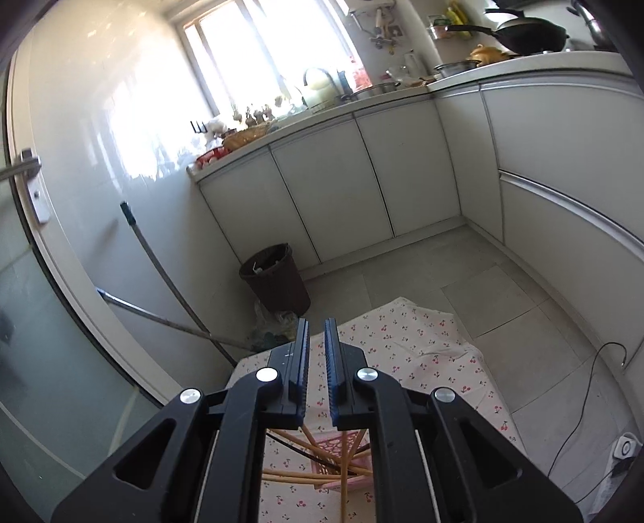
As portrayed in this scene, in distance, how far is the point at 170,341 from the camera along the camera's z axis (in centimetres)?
64.7

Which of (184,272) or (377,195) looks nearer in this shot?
(184,272)

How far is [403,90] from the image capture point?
85.2 centimetres

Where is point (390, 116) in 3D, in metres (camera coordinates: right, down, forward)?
(0.326, -0.668, 0.928)

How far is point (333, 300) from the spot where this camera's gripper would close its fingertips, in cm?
103.5

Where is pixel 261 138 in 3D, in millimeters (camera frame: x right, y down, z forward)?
(-250, -565, 977)

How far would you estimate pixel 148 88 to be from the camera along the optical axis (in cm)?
75.9

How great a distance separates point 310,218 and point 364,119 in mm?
531

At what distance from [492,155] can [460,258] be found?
50.5cm

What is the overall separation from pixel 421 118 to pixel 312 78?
0.665 metres

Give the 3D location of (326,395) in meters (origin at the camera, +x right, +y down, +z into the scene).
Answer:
(0.017, 0.255, 0.442)

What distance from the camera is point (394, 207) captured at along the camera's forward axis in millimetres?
1148

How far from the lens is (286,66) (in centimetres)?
126.9

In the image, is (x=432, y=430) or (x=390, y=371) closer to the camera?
(x=432, y=430)

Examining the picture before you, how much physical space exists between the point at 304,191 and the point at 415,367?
35.84 inches

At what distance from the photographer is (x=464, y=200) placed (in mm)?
1062

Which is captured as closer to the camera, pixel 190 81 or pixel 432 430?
pixel 432 430

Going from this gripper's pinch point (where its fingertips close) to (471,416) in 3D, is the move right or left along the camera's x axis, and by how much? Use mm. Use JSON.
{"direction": "right", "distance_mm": 41}

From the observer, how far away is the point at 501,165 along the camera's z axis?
25.26 inches

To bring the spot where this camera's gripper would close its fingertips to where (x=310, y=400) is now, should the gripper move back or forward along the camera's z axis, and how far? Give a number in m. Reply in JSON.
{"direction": "forward", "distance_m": 0.314}

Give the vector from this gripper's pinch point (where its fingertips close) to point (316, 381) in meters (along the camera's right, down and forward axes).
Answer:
(-0.004, 0.205, 0.353)

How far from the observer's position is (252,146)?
99.3 cm

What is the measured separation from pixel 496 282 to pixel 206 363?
113.9cm

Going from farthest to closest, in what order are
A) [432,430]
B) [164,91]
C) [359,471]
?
[164,91], [359,471], [432,430]

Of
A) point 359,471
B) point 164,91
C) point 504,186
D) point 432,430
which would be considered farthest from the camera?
point 164,91

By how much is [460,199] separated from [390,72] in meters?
0.846

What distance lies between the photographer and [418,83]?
3.188 feet
